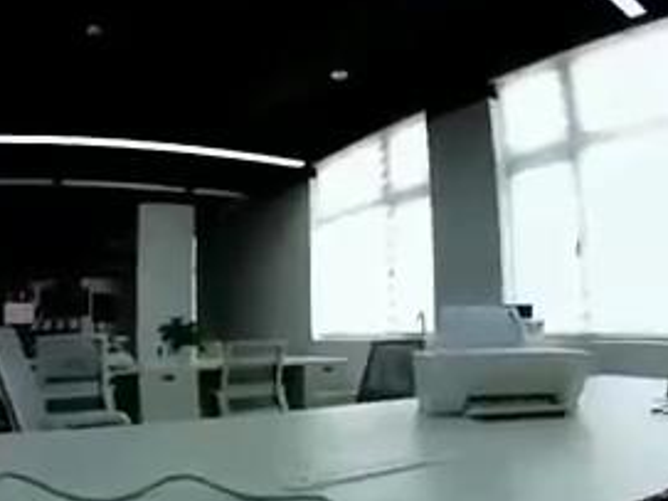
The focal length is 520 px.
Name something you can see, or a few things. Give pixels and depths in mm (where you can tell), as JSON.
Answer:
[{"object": "cable", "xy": [117, 499]}, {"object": "white printer", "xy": [499, 366], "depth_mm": 1151}]

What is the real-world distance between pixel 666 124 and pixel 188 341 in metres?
3.53

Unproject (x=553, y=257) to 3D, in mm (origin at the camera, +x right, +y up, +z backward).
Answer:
(1342, 0, -2998)

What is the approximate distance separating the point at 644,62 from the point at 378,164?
245.3 centimetres

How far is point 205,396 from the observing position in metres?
3.35

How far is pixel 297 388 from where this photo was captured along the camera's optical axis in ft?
11.90

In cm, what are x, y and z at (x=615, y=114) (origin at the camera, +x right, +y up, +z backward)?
(162.6, 87.7, -267.7)

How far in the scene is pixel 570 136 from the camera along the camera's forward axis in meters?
2.93

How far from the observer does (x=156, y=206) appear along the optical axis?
5.88 metres

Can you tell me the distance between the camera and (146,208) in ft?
19.06

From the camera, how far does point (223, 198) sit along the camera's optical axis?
6313 mm

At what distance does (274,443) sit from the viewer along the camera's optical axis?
87.9 centimetres

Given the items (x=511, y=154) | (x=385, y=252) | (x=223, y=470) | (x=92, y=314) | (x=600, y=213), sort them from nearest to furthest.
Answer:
1. (x=223, y=470)
2. (x=600, y=213)
3. (x=511, y=154)
4. (x=385, y=252)
5. (x=92, y=314)

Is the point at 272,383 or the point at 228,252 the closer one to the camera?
the point at 272,383

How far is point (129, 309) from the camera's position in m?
5.64

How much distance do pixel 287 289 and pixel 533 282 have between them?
117.80 inches

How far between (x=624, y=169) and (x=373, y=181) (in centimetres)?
228.2

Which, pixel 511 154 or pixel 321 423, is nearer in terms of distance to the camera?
pixel 321 423
